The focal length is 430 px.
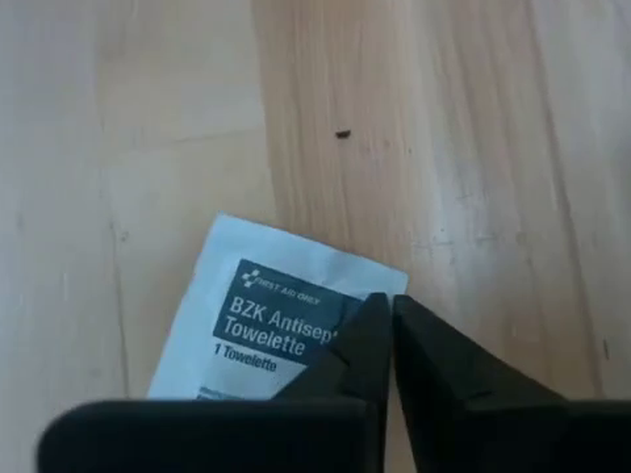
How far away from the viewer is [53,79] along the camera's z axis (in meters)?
0.12

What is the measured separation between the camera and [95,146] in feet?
0.39

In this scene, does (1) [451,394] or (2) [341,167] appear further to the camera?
(2) [341,167]

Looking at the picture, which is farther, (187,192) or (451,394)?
(187,192)

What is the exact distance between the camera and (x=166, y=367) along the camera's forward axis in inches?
4.36

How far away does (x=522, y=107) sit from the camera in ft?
0.36

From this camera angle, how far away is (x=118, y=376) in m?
0.11

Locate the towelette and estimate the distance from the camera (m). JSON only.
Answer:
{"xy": [274, 315], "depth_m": 0.109}

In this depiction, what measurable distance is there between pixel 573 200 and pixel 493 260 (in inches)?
1.05

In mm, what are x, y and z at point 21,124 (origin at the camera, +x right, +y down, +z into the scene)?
(-78, -30, 120)

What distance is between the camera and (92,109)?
0.12m

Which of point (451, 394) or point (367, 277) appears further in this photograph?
point (367, 277)

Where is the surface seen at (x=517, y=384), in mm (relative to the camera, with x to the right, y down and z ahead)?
(29, 22, 60)

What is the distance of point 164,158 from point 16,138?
1.59 inches

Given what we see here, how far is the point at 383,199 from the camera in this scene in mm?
111

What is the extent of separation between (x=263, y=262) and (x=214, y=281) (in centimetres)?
1.3

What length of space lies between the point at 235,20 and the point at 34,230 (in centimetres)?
7.7

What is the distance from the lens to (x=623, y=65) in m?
0.11
